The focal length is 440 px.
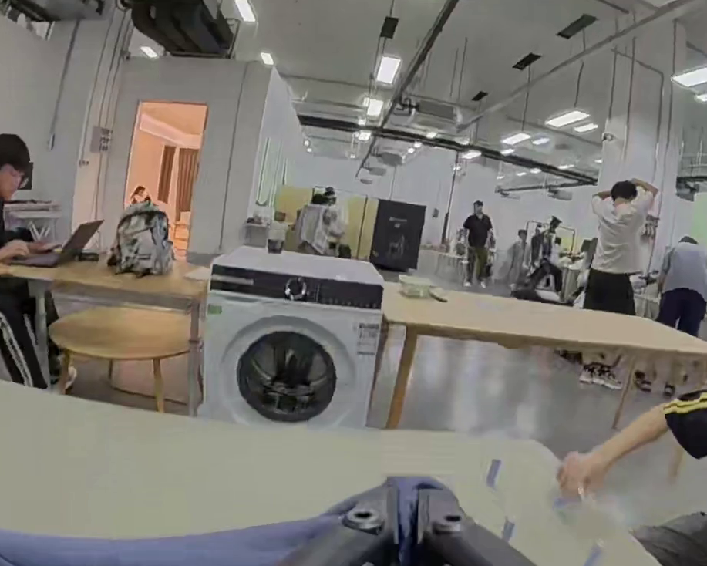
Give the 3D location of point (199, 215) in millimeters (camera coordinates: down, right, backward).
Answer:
(-982, -2247, -6119)

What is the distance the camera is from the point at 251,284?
1.412m

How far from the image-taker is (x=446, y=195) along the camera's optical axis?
760.7cm

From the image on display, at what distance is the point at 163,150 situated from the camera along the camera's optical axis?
6.533m

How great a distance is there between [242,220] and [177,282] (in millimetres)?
4806

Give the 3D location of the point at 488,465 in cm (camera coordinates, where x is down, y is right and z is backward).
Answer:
(40.2, 29.1, -87.6)

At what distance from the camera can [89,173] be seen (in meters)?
5.492

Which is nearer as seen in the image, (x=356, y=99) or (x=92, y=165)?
(x=92, y=165)

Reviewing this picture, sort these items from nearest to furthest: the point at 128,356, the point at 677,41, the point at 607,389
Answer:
the point at 128,356, the point at 607,389, the point at 677,41

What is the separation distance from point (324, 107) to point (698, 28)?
253.68 inches

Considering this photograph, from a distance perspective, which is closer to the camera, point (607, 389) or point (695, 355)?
point (695, 355)

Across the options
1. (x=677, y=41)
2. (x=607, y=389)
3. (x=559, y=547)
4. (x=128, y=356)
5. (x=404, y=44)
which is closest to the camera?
(x=559, y=547)

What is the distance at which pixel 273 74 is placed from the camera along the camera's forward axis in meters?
6.081

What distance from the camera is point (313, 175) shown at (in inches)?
304.27

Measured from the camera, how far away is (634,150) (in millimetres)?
5418

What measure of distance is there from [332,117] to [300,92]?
814mm

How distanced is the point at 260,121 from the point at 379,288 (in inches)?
210.03

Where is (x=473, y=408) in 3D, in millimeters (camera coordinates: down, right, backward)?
(832, 789, -2749)

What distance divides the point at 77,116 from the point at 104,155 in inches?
31.89

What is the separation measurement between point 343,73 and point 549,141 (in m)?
3.998

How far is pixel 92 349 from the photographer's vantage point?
61.42 inches

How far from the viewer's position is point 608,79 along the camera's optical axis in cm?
591.2

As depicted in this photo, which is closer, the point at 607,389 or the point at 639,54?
the point at 607,389
